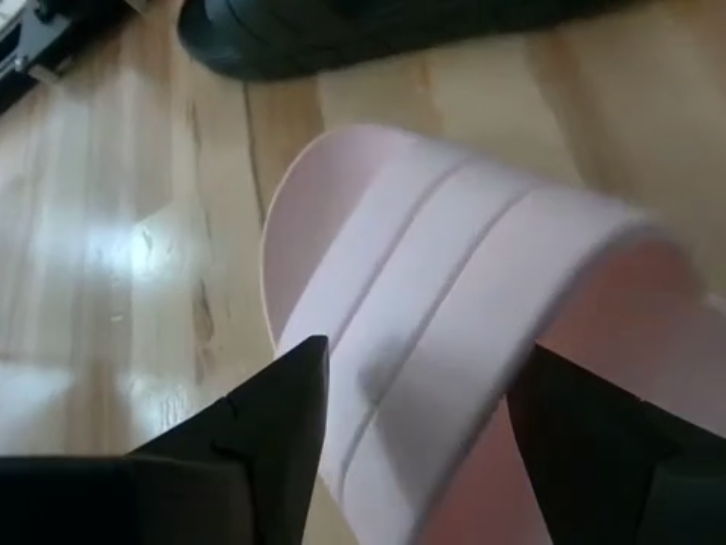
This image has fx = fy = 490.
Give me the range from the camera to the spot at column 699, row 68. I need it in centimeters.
14.4
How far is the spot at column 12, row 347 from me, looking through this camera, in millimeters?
315
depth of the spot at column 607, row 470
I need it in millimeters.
65
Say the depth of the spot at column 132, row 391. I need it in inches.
9.5
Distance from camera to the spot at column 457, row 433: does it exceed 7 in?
no
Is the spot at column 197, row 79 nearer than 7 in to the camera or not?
no
